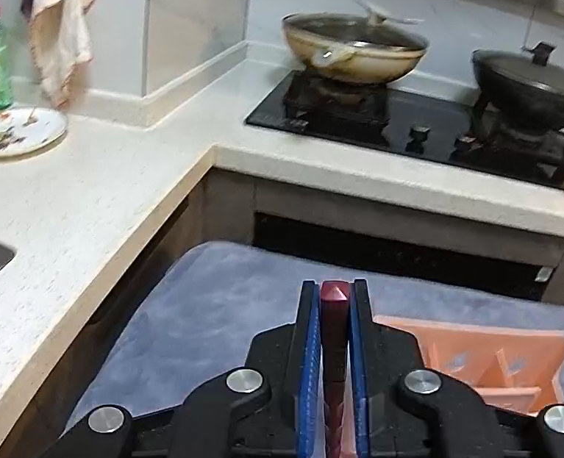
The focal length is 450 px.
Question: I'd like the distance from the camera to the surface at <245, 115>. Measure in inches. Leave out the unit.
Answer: 34.7

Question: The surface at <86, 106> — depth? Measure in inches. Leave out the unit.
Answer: 30.5

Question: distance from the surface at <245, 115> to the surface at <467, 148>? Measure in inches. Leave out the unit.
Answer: 17.5

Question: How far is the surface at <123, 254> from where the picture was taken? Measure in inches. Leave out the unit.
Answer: 20.4

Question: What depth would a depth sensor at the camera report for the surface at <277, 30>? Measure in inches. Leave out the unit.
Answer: 47.1

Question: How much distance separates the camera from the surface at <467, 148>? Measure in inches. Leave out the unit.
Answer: 32.2

